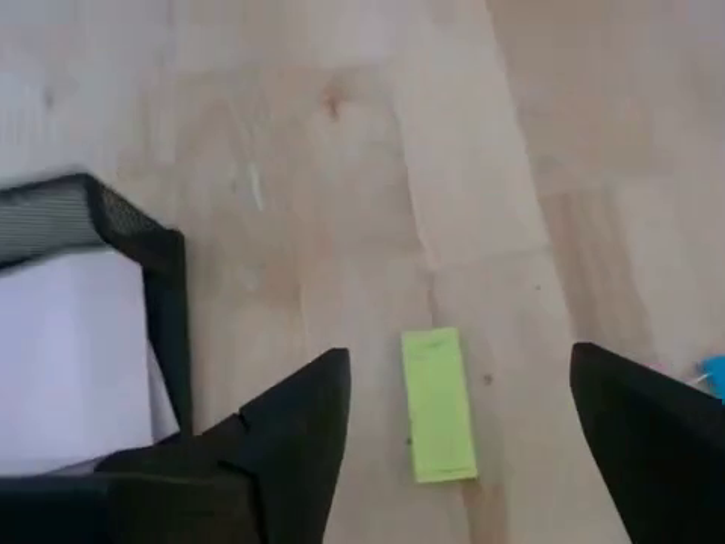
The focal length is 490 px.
The z-distance from the camera to the surface at (689, 201) is 0.156 m.
The surface at (668, 502) sits 0.068 m from the camera.
For the surface at (642, 488) versus the surface at (165, 340), the deeper object is the surface at (165, 340).
